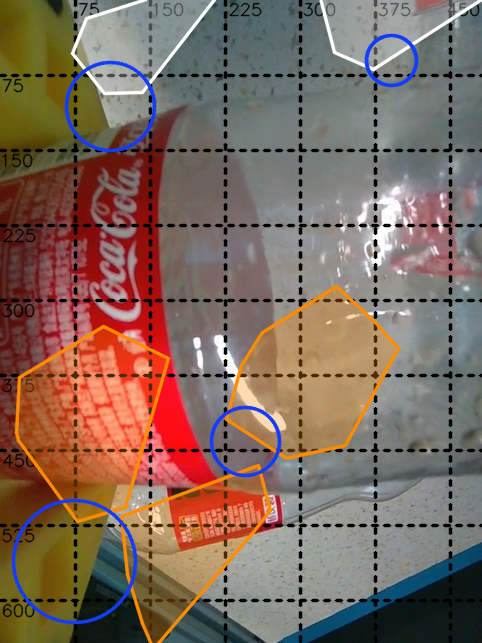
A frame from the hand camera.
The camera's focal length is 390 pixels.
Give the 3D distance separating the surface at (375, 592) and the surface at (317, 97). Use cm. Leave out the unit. 54.0
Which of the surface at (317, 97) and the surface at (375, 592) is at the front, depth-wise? surface at (317, 97)
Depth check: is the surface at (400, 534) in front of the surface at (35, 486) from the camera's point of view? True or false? false
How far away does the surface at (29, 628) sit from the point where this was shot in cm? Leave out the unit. 5.7
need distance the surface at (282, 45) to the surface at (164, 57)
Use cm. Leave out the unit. 5.4
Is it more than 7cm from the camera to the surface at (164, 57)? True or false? true
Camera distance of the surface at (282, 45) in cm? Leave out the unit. 17.5
